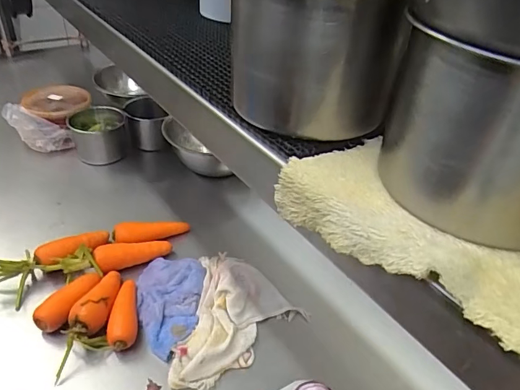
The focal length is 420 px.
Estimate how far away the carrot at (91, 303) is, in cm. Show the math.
Endpoints: (112, 271), (87, 334)
Real size ≈ 9.9 cm
Size in pixels = √((112 − 87)² + (334 − 271)²) = 68 px
Distance = focal length × real size / size in pixels = 420 × 9.9 / 68 = 61.1 cm
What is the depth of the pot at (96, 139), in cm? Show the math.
Endpoints: (66, 124), (126, 124)
Real size ≈ 13.4 cm
Size in pixels = 126 − 66 = 60 px
Distance = focal length × real size / size in pixels = 420 × 13.4 / 60 = 93.8 cm
